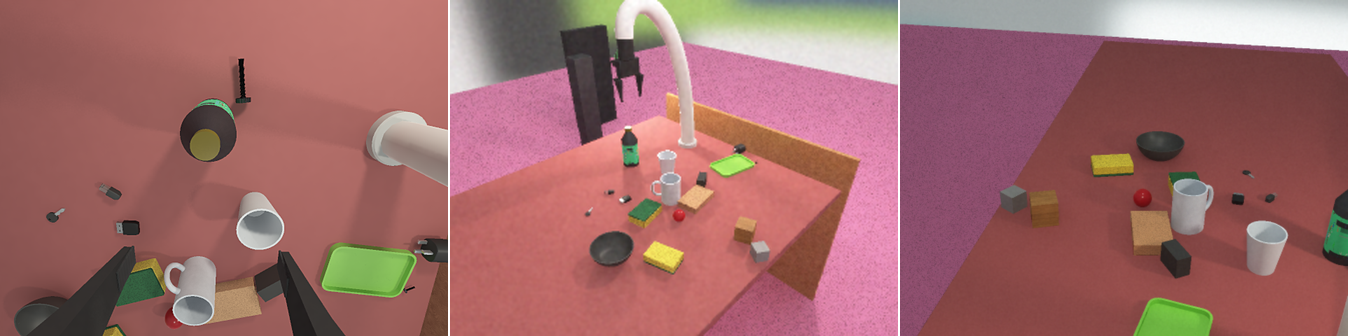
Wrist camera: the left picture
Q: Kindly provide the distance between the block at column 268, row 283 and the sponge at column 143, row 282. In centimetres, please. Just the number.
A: 24.6
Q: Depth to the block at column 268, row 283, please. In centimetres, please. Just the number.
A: 47.7
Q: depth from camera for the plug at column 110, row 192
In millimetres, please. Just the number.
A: 437
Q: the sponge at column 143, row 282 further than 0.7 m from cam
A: no
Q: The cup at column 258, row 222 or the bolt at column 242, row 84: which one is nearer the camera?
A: bolt
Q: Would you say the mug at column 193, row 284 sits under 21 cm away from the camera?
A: no
